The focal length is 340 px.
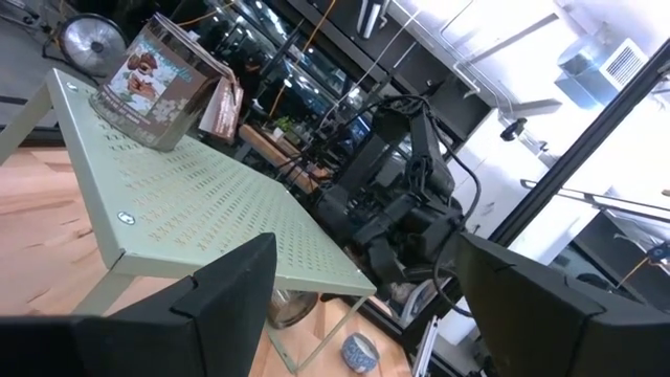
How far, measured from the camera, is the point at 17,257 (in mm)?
309

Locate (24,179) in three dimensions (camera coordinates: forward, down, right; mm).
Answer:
(399, -15, -372)

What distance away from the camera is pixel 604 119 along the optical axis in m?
0.70

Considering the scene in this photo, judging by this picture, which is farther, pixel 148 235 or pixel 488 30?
pixel 488 30

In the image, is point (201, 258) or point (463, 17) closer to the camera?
point (201, 258)

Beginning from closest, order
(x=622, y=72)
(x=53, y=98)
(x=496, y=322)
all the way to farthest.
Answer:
1. (x=496, y=322)
2. (x=53, y=98)
3. (x=622, y=72)

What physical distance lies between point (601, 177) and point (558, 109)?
817mm

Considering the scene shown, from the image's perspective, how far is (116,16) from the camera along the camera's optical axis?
340.7 centimetres

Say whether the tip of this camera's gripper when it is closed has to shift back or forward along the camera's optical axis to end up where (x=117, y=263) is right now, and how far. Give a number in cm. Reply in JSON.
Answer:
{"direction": "forward", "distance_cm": 5.8}

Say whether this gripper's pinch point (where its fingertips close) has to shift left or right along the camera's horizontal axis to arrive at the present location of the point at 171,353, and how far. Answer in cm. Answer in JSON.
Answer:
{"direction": "left", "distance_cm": 3.6}

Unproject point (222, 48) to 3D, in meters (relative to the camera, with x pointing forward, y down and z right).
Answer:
(3.644, -1.552, -1.242)

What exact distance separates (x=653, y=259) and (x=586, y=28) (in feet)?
9.22

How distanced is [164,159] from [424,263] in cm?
33.5

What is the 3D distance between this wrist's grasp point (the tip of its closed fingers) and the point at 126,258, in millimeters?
131

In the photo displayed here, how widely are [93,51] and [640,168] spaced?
17.032ft

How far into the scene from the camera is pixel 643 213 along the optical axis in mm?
2910

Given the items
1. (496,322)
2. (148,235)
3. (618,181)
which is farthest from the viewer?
(618,181)

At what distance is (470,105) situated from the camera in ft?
14.06

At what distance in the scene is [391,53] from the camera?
4.17 meters

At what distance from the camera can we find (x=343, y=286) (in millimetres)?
364

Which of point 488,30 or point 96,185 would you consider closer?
point 96,185

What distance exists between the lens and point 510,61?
3.69 m

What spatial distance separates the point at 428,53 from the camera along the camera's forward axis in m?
4.27

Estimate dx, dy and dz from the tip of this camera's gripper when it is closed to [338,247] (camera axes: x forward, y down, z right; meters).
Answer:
(0.385, 0.061, -0.008)

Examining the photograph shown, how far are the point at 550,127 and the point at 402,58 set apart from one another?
1.88 meters

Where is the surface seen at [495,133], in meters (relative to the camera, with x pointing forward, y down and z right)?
(4.143, -0.722, 1.943)

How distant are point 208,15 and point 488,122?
11.341ft
